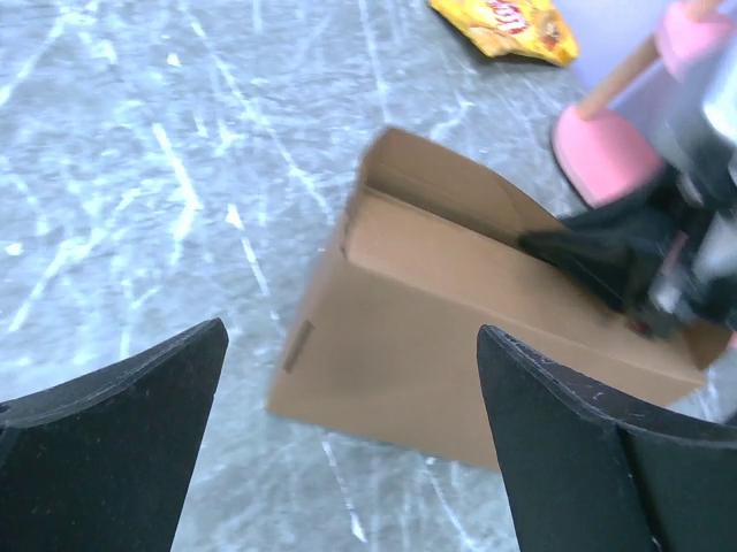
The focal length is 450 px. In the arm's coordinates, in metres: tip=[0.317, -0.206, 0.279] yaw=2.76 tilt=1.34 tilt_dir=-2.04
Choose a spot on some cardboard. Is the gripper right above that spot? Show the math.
Cardboard: at (420, 267)
Going straight down, the gripper lands at: (251, 426)
Offset right in the picture ~ 0.059 m
Offset up in the picture ~ 0.065 m
Picture right, in the arm's axes = (cos(yaw), sin(yaw)) = (cos(2.76), sin(2.76)) = (-0.928, 0.372)
Picture up, in the arm's axes = (-sin(yaw), cos(yaw)) = (-0.372, -0.928)
Move = offset right * picture right + offset up * picture up = 0.059 * (-0.928, 0.372) + 0.065 * (-0.372, -0.928) = (-0.079, -0.038) m
Target = tip + move = (0.317, -0.206) + (-0.079, -0.038) = (0.238, -0.244) m
Length of the move = sqrt((-0.079)**2 + (-0.038)**2) = 0.088 m
Lined up (within 0.02 m)? 0.088 >= 0.02, so no
